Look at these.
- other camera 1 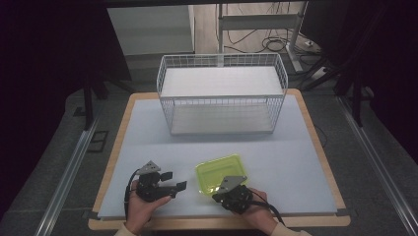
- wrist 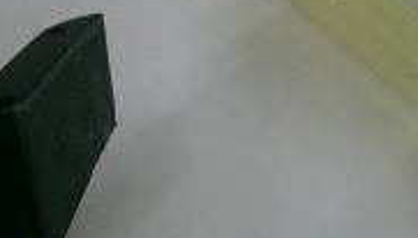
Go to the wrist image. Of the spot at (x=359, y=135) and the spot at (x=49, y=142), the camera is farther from the spot at (x=359, y=135).
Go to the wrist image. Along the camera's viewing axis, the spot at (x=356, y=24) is 17.4 centimeters out.
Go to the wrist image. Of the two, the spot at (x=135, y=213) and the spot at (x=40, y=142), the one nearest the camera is the spot at (x=40, y=142).
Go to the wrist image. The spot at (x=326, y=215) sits 14.8 centimeters from the camera.
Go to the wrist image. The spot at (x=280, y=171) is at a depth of 14.9 centimeters.
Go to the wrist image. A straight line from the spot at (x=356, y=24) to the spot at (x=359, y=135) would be 4.1 centimeters long.
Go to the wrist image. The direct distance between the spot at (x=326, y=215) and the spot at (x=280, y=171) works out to 1.8 centimeters.
